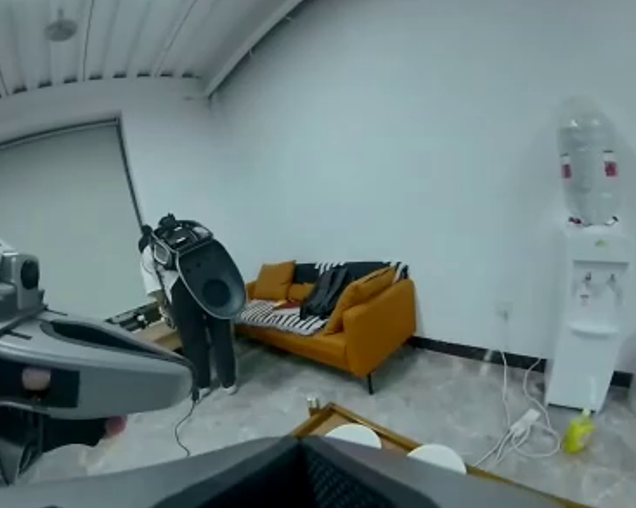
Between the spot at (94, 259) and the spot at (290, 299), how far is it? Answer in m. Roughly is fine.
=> 1.93
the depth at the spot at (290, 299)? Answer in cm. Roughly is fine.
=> 221
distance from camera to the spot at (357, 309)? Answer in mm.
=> 1315
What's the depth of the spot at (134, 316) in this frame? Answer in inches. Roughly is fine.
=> 87
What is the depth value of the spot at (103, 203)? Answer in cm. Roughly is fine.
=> 210
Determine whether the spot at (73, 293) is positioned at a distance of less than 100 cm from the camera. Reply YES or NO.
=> NO
